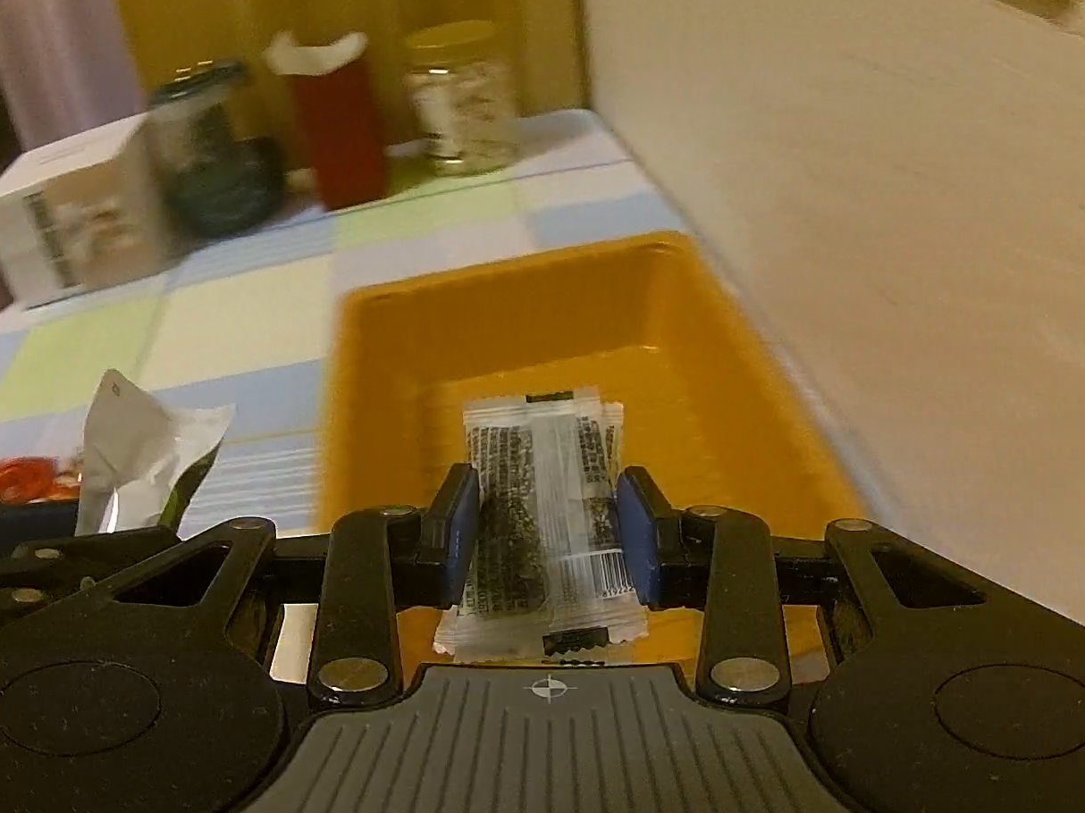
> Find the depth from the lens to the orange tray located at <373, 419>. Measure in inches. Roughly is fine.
13in
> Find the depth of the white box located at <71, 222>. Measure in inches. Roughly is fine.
21in
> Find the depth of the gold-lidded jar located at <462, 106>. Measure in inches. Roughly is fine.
24in
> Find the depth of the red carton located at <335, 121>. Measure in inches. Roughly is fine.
23in
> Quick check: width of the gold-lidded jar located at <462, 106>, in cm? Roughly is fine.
10cm
